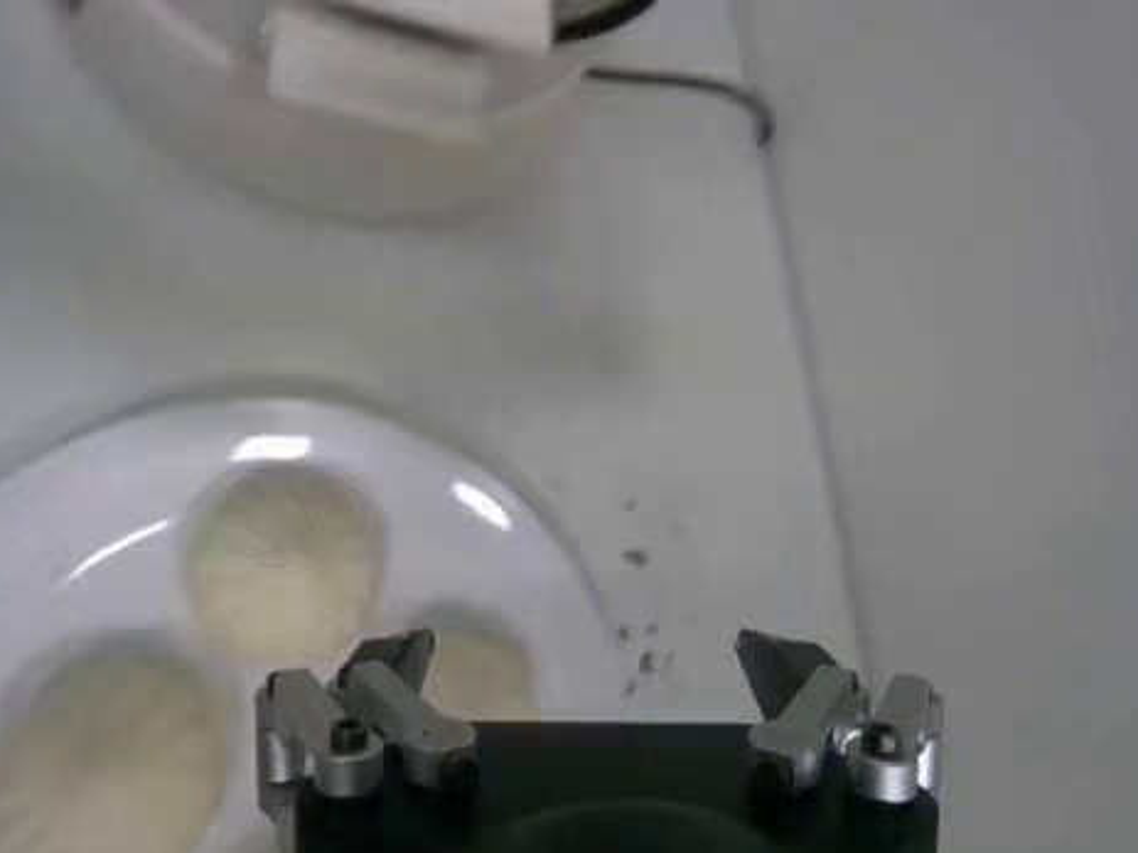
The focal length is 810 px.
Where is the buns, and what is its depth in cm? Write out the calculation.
Position in the image: (276, 554)
Edge pixels: (183, 565), (384, 565)
Size in pixels = 384 − 183 = 201 px
Physical size ≈ 8.3 cm
Distance from the camera = focal length × physical size ÷ size in pixels = 810 × 8.3 ÷ 201 = 33.4 cm
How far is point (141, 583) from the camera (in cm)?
32.7
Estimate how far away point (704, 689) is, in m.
0.406
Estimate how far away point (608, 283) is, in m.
0.434
